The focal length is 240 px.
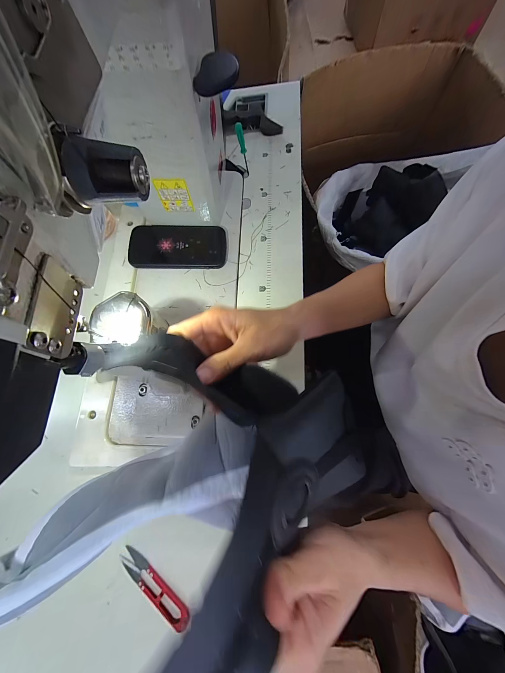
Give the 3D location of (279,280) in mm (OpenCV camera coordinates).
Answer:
(47, -97, 414)

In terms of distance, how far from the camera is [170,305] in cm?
40.4

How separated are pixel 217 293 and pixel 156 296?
4.01 inches

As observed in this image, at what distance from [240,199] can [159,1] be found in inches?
11.09

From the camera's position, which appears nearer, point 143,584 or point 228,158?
point 143,584

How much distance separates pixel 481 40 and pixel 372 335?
2.261 meters

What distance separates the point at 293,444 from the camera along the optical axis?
0.167 metres

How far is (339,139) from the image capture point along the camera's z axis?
36.76 inches

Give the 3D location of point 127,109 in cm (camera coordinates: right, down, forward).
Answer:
(-13.8, -25.0, 26.3)

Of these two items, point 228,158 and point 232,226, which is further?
point 228,158

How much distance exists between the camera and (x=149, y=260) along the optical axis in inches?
16.23

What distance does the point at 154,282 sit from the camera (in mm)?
415

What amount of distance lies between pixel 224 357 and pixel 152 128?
0.946 feet

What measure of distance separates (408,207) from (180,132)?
63.8cm

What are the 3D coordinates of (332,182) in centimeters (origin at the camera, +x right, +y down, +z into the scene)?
(23.1, -44.9, 69.4)

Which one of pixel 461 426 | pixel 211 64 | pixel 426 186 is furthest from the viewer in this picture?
pixel 426 186

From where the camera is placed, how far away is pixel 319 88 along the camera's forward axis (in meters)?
0.745

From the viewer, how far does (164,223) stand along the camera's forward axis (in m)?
0.434

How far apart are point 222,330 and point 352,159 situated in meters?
1.112

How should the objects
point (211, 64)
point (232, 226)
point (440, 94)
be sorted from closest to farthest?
point (211, 64) → point (232, 226) → point (440, 94)

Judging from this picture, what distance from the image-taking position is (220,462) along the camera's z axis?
199mm

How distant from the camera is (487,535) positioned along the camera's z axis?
20.5cm

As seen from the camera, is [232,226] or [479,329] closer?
[479,329]
